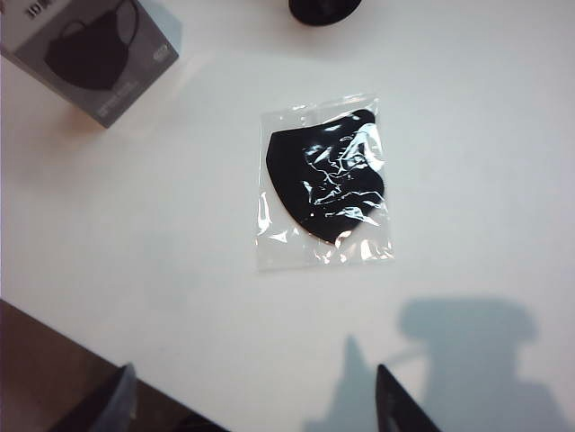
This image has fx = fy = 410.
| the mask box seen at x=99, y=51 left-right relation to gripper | left |
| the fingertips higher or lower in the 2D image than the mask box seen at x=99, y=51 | lower |
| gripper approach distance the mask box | 357 millimetres |
